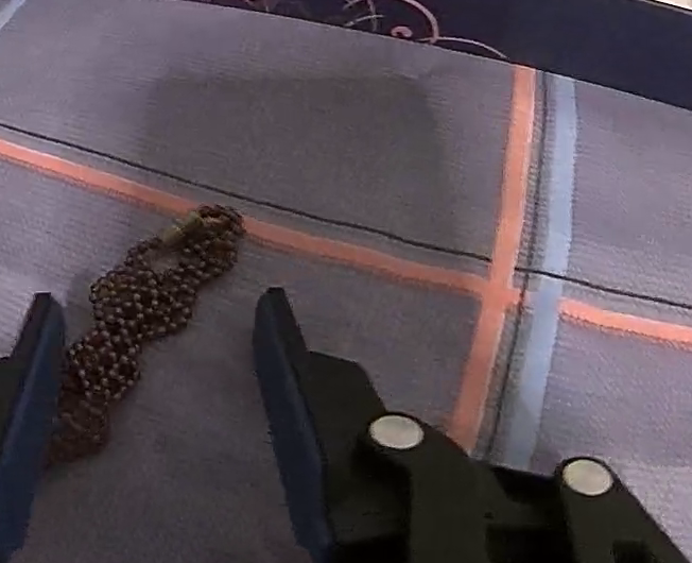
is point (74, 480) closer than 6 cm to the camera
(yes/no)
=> No
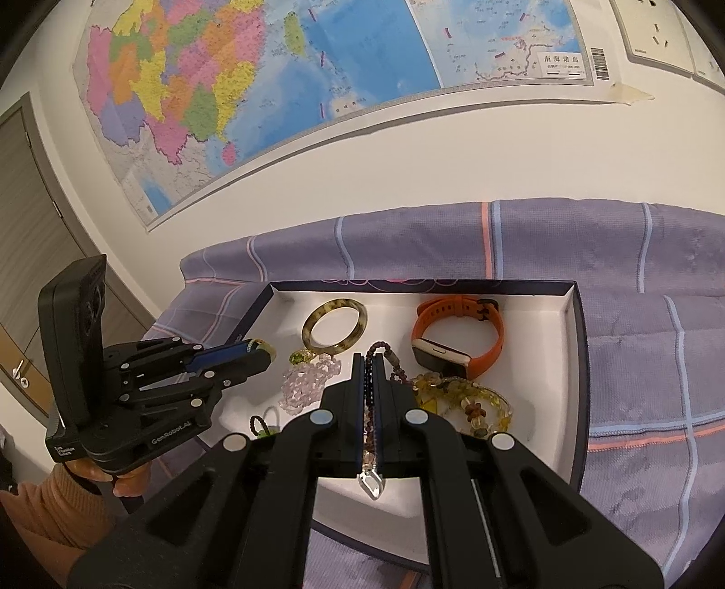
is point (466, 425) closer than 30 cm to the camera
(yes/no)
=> Yes
